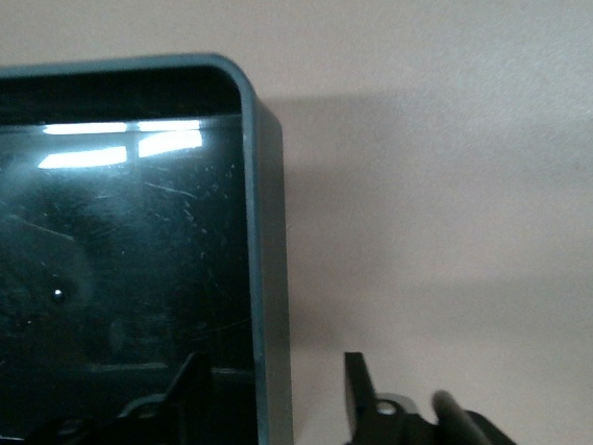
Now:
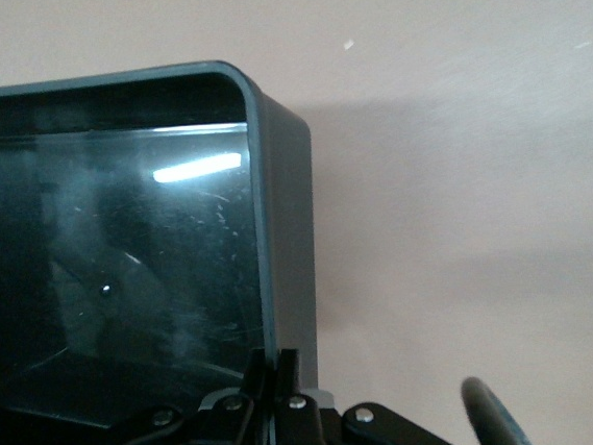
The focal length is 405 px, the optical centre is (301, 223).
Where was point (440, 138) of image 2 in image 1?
[512, 57]
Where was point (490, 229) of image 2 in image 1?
[570, 179]
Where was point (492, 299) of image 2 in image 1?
[567, 270]
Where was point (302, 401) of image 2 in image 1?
on the gripper
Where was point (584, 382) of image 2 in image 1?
out of view
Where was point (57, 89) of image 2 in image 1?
moved
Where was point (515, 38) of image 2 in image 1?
out of view
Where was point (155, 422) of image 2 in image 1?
on the gripper
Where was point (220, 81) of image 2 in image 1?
on the gripper
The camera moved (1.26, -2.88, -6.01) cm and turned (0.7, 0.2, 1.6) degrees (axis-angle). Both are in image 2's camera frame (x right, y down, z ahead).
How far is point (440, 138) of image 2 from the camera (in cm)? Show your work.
In image 1: (512, 57)
Lens distortion: small
With the camera's turn undone = (512, 57) rotated by (-0.7, -0.2, -1.6) degrees = (505, 57)
Parallax in y = 57 − 138 = -81 px
Pixels from centre = 57 − 223 = -166 px
Depth = (focal length × move down − pixels from centre × move ahead) / parallax = (405 × (-2.88) − (-166) × (-6.01)) / (-81) = (-1166.4 − 997.66) / (-81) = -2164.06 / (-81) = 26.7 cm
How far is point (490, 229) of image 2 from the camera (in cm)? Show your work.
In image 1: (570, 179)
Lens distortion: small
With the camera's turn undone = (570, 179) rotated by (-0.7, -0.2, -1.6) degrees = (566, 177)
Parallax in x = 566 − 490 = 76 px
Pixels from centre = 566 − 301 = 265 px
Depth = (focal length × move right − pixels from centre × move ahead) / parallax = (405 × 1.26 − 265 × (-6.01)) / 76 = (510.3 − (-1592.65)) / 76 = 2102.95 / 76 = 27.7 cm
